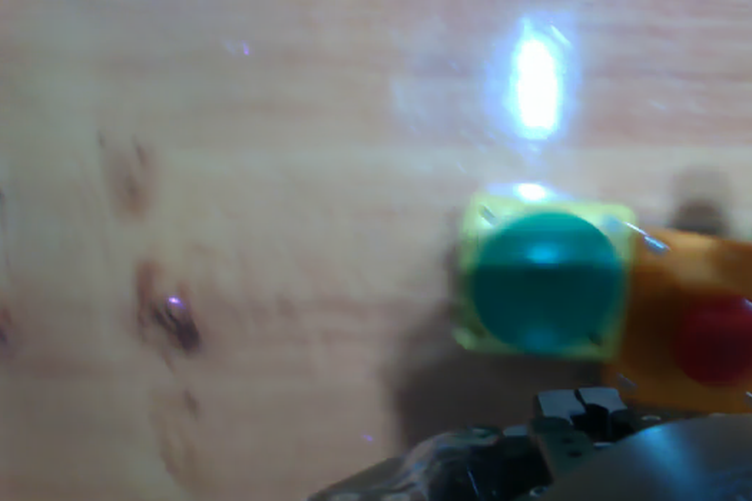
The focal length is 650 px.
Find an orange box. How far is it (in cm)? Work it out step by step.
Pixel: (708, 266)
Endpoints: (688, 410), (722, 239)
Apparent size = sqrt((722 - 688)^2 + (410 - 239)^2) = 174 px
Physical size ≈ 7.7 cm
Distance from the camera = focal length * physical size / apparent size = 650 * 7.7 / 174 = 28.8 cm
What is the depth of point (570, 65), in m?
0.330
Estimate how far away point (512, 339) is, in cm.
26.5
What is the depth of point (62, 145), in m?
0.349
